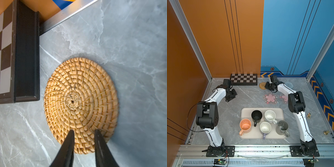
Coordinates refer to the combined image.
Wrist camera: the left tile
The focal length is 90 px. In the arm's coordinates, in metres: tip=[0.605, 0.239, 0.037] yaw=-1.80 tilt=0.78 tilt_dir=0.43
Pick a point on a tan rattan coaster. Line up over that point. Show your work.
Tan rattan coaster: at (80, 104)
Going straight down, the gripper lands at: (88, 130)
Error right in the picture ≈ -0.010 m
Error up in the picture ≈ 0.026 m
Picture right, in the arm's axes = (cos(yaw), sin(yaw)) = (cos(-1.80), sin(-1.80)) = (-0.227, -0.974)
Picture up, in the arm's axes = (-sin(yaw), cos(yaw)) = (0.974, -0.227)
Move = error right × picture right + error up × picture up = -0.010 × (-0.227, -0.974) + 0.026 × (0.974, -0.227) = (0.028, 0.004) m
Target = tip + move = (0.605, 0.239) + (0.028, 0.004) = (0.633, 0.243) m
Length of the move = √(0.028² + 0.004²) = 0.028 m
Lined up before the move (within 0.02 m)? 0.028 ≥ 0.02, so no
